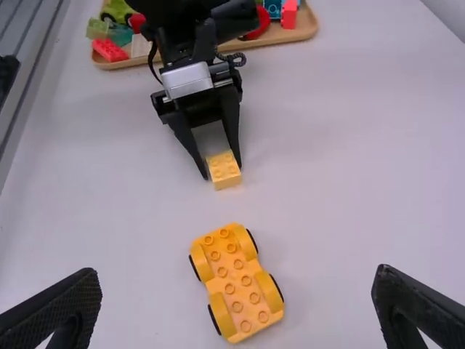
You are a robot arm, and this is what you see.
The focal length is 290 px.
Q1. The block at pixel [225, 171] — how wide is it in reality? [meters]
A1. 0.031 meters.

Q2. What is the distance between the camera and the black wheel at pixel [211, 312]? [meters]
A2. 0.235 meters.

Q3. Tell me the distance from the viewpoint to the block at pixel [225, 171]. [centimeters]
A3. 31.5 centimeters.

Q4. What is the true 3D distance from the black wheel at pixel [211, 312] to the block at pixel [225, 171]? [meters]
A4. 0.144 meters.

